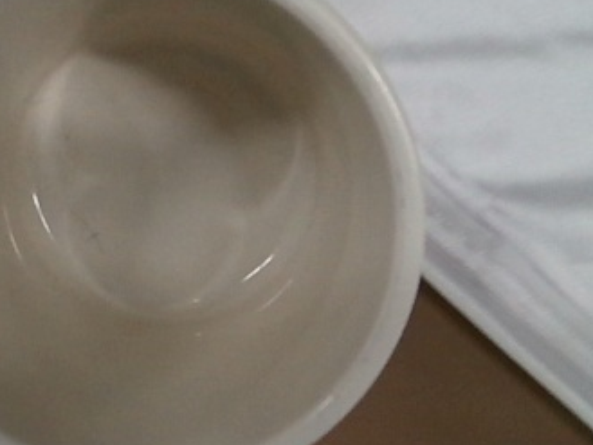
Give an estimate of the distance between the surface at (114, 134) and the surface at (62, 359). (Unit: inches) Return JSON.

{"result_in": 2.5}

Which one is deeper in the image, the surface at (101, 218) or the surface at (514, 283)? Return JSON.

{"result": "surface at (514, 283)"}

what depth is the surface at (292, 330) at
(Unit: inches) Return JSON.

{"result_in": 6.6}

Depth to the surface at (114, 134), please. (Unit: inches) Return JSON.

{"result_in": 7.4}

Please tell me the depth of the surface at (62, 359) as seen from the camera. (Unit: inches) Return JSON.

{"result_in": 6.2}

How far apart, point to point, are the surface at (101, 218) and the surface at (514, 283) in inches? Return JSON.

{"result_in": 8.4}

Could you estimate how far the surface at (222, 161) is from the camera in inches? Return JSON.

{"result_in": 7.5}

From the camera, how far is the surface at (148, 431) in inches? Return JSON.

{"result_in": 5.5}

